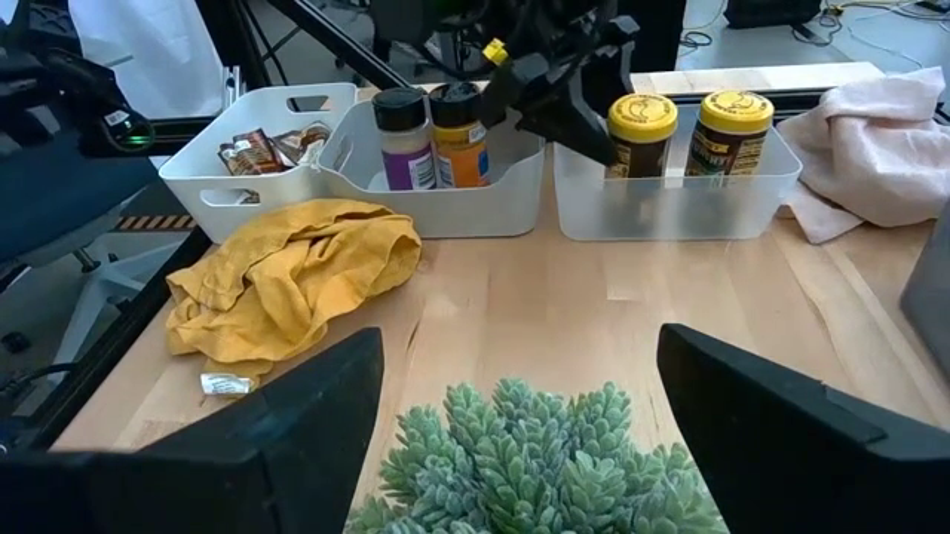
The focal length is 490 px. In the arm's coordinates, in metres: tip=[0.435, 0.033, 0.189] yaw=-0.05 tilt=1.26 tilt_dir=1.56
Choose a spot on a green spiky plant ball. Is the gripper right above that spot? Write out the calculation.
Green spiky plant ball: pixel (532, 466)
Going straight down, the gripper lands at: (526, 470)
Offset right in the image ≈ 0.002 m
Offset up in the image ≈ 0.001 m
Image right, in the arm's axes = (cos(yaw), sin(yaw)) = (cos(-0.05), sin(-0.05)) = (0.999, -0.050)
Image up, in the arm's axes = (-sin(yaw), cos(yaw)) = (0.050, 0.999)
Move = offset right × image right + offset up × image up = 0.002 × (0.999, -0.050) + 0.001 × (0.050, 0.999) = (0.002, 0.001) m
New position = tip + move = (0.435, 0.033) + (0.002, 0.001) = (0.437, 0.034) m
Distance to move = √(0.002² + 0.001²) = 0.002 m
Lined up (within 0.02 m)? 0.002 < 0.02, so yes
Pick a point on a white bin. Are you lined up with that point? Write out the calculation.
White bin: pixel (205, 187)
Going straight down, the gripper lands at: (526, 470)
Offset right in the image ≈ -0.259 m
Offset up in the image ≈ 0.301 m
Image right, in the arm's axes = (cos(yaw), sin(yaw)) = (cos(-0.05), sin(-0.05)) = (0.999, -0.050)
Image up, in the arm's axes = (-sin(yaw), cos(yaw)) = (0.050, 0.999)
Move = offset right × image right + offset up × image up = -0.259 × (0.999, -0.050) + 0.301 × (0.050, 0.999) = (-0.244, 0.314) m
New position = tip + move = (0.435, 0.033) + (-0.244, 0.314) = (0.191, 0.347) m
Distance to move = √((-0.244)² + 0.314²) = 0.398 m
Lined up (within 0.02 m)? 0.398 ≥ 0.02, so no
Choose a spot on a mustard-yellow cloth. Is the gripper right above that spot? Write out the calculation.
Mustard-yellow cloth: pixel (324, 252)
Going straight down, the gripper lands at: (526, 470)
Offset right in the image ≈ -0.138 m
Offset up in the image ≈ 0.222 m
Image right, in the arm's axes = (cos(yaw), sin(yaw)) = (cos(-0.05), sin(-0.05)) = (0.999, -0.050)
Image up, in the arm's axes = (-sin(yaw), cos(yaw)) = (0.050, 0.999)
Move = offset right × image right + offset up × image up = -0.138 × (0.999, -0.050) + 0.222 × (0.050, 0.999) = (-0.127, 0.229) m
New position = tip + move = (0.435, 0.033) + (-0.127, 0.229) = (0.308, 0.262) m
Distance to move = √((-0.127)² + 0.229²) = 0.262 m
Lined up (within 0.02 m)? 0.262 ≥ 0.02, so no
